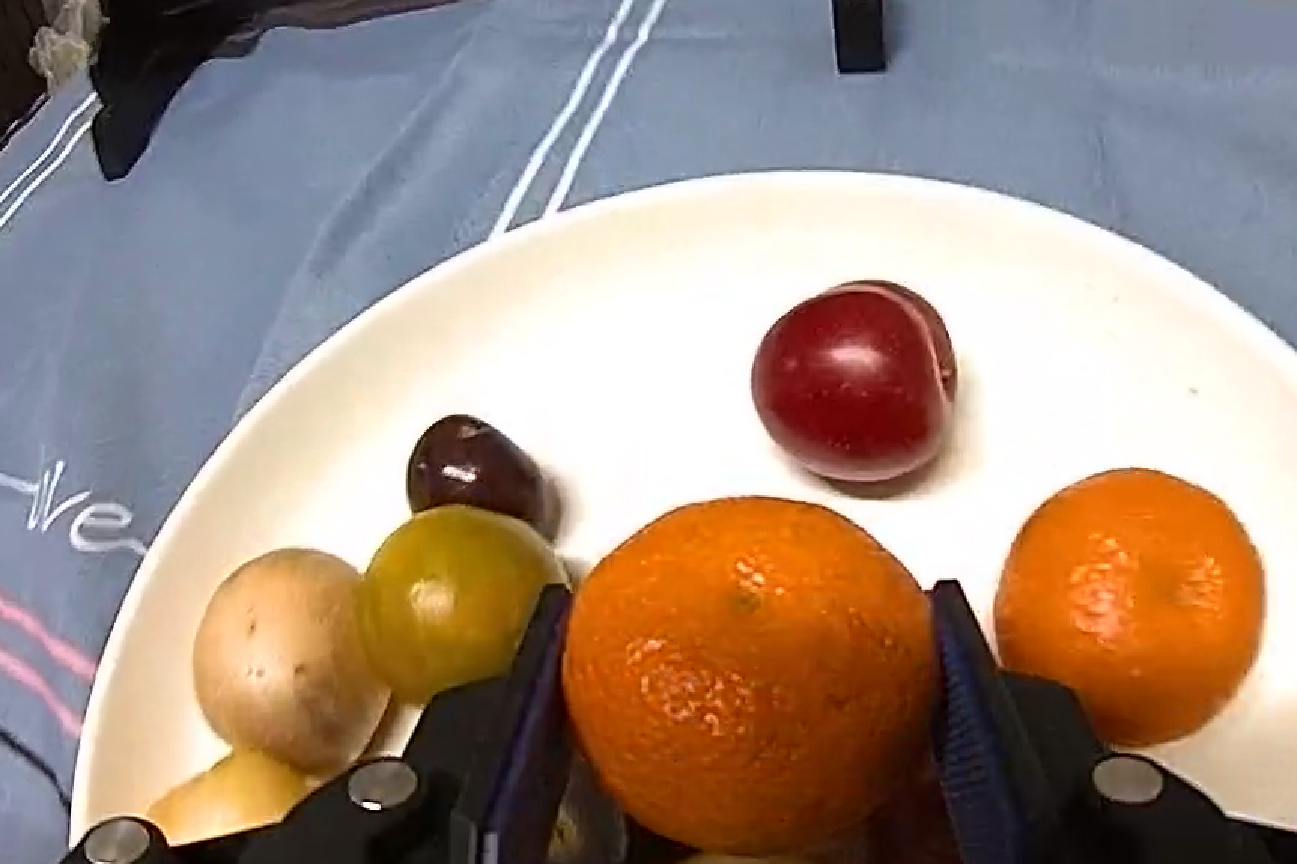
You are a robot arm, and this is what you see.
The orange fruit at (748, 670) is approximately 4.3 cm in width.
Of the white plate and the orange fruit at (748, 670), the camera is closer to the orange fruit.
